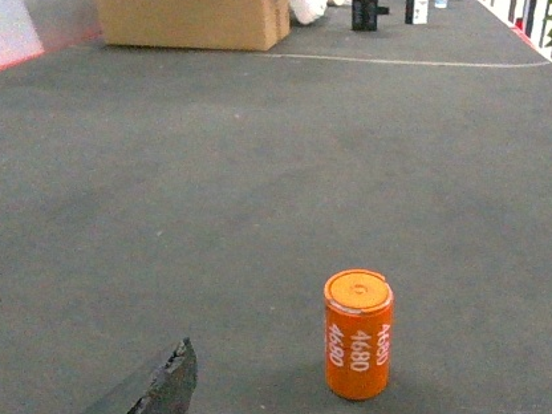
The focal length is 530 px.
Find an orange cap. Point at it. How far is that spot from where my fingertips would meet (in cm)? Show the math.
Where the fingertips would meet: pixel (391, 352), depth ≈ 10.1 cm
Orange cap: pixel (357, 335), depth ≈ 33.7 cm
Forward = object depth - fingertip depth = 33.7 - 10.1 = 23.6 cm
Right of the fingertips ≈ 0.0 cm
Down from the fingertips ≈ 4.2 cm
Straight-line distance = √(forward² + right² + down²) = √(23.6² + 0.0² + 4.2²) = 24.0 cm
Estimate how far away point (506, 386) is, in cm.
38.0
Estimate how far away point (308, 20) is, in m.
1.78
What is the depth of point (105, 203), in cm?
62.7
